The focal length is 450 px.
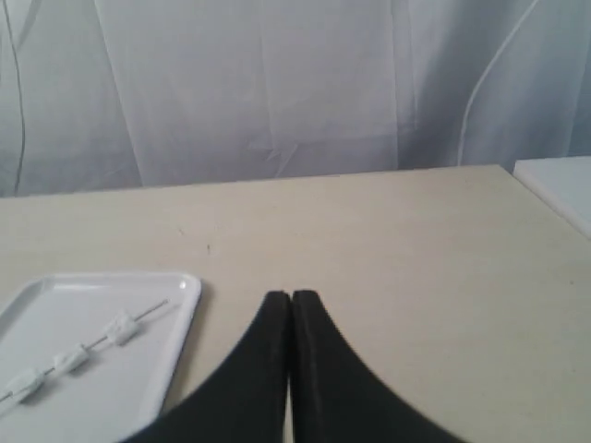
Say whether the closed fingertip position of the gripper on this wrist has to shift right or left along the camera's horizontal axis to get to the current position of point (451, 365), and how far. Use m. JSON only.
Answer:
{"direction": "right", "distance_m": 0.132}

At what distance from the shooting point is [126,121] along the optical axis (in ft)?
2.582

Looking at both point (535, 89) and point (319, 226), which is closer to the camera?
point (319, 226)

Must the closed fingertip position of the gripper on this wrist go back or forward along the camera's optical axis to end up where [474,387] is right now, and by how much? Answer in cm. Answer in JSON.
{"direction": "forward", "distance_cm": 24.2}

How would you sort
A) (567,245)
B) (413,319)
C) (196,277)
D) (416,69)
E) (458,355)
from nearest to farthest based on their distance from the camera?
1. (458,355)
2. (413,319)
3. (196,277)
4. (567,245)
5. (416,69)

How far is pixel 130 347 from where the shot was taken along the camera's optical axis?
41.7cm

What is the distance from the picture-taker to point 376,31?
0.708 m

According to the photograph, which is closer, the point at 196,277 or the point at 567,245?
the point at 196,277

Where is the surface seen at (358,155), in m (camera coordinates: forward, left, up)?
(0.806, -0.115, 0.083)

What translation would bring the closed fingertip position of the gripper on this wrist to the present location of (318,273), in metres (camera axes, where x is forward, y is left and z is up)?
(0.379, -0.027, -0.047)

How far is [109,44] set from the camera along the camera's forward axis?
724mm

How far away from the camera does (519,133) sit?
0.790 metres

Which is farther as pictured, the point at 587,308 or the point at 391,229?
the point at 391,229

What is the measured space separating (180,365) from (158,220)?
0.890ft

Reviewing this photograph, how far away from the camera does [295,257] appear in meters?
0.530

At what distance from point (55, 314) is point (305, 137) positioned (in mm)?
476

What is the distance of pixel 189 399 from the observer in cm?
7.0

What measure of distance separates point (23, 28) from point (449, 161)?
731 millimetres

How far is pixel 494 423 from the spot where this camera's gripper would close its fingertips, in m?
0.290

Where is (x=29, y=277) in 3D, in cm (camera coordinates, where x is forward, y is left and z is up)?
(52.4, 30.2, -8.6)

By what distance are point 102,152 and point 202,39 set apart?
27.8 cm

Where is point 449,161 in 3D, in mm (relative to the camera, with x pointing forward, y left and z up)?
(811, -276, 73)

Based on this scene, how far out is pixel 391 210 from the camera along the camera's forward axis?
0.612 metres

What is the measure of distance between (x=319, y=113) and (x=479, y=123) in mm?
274

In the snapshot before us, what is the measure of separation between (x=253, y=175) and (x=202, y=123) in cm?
12.9

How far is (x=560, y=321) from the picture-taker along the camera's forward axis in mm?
418

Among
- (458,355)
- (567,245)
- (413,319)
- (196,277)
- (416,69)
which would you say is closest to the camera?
(458,355)
